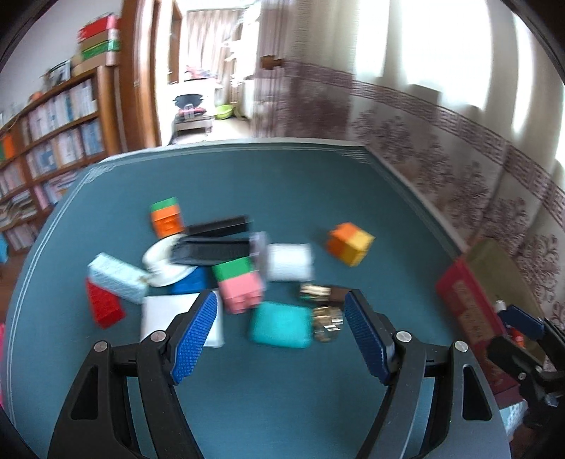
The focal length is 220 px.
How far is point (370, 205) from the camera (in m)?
0.353
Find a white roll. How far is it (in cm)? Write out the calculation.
Pixel: (289, 262)
Opposite edges: (266, 262), (312, 262)
Size in the image = 312 - 266 = 46 px
Actual size ≈ 4.5 cm
Depth = focal length · actual size / size in the image = 220 · 4.5 / 46 = 21.5 cm
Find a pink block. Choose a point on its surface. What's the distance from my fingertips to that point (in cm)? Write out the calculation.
Where the fingertips would meet: pixel (278, 292), depth ≈ 13.1 cm
Pink block: pixel (242, 292), depth ≈ 18.2 cm
Forward = object depth - fingertip depth = 18.2 - 13.1 = 5.1 cm
Right of the fingertips ≈ -3.2 cm
Down from the fingertips ≈ 1.4 cm
Straight-line distance = √(forward² + right² + down²) = √(5.1² + (-3.2)² + 1.4²) = 6.2 cm
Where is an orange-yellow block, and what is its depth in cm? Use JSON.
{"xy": [350, 243], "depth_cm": 23.7}
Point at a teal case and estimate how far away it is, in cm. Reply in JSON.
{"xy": [277, 324], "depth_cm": 17.8}
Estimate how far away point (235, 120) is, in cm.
356.9
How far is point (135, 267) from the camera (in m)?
0.217
